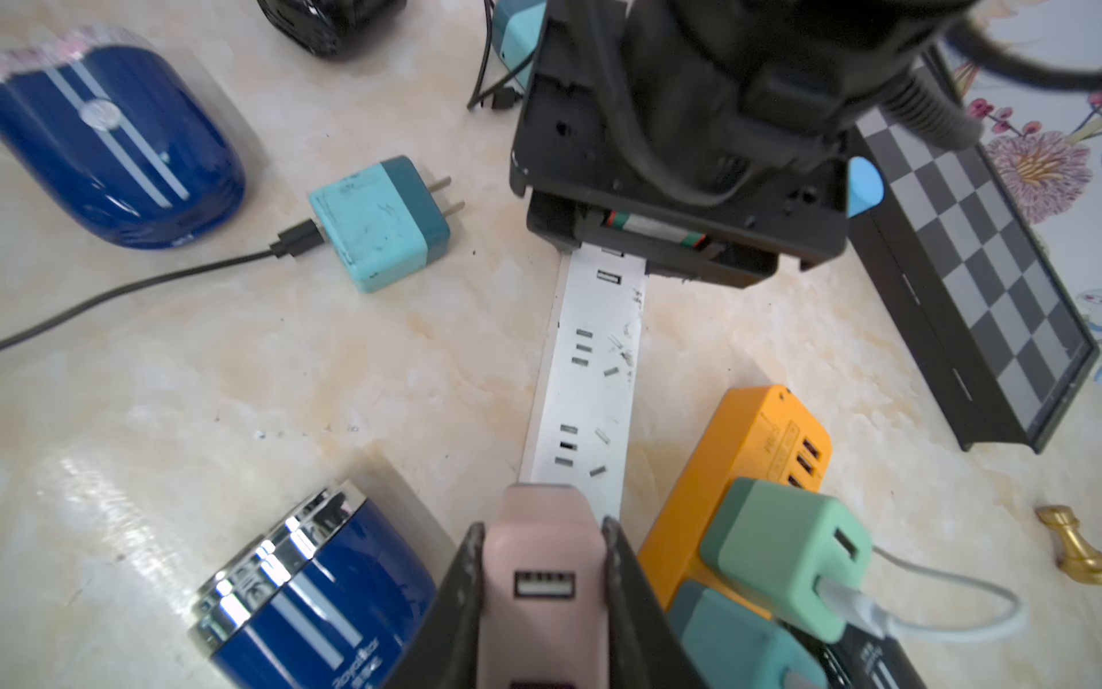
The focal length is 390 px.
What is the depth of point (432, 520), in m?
0.164
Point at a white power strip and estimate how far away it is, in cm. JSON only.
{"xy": [588, 369], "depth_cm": 17.2}
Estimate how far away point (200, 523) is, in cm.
13.9
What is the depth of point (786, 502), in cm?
15.0
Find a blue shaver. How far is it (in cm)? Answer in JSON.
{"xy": [112, 143], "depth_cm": 12.9}
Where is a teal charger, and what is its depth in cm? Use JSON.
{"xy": [379, 224], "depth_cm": 15.9}
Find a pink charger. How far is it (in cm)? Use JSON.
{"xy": [543, 573], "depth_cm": 7.7}
